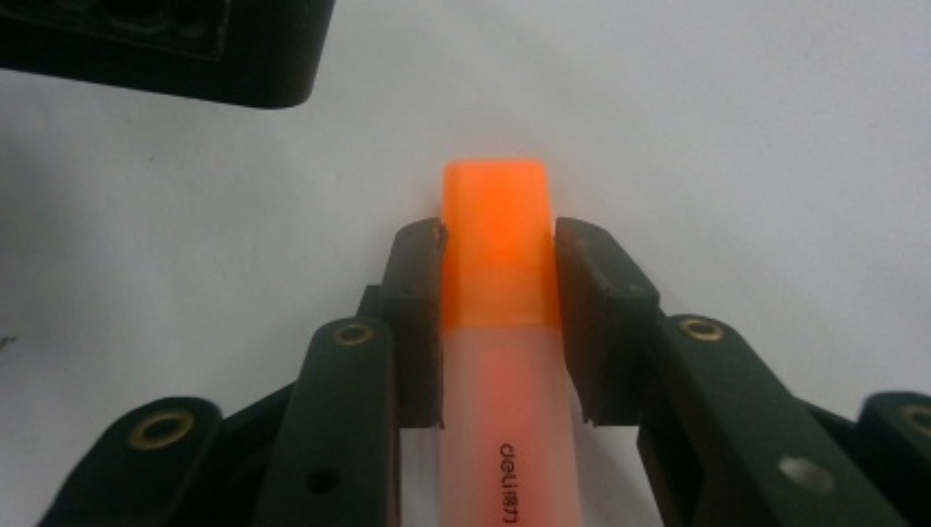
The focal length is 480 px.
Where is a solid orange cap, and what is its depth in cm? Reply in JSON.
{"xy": [499, 262], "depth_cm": 8.7}
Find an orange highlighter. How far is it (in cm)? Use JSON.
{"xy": [508, 479], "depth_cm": 7.2}
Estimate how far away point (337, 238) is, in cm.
11.9
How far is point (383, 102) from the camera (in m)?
0.138
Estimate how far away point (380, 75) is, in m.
0.143
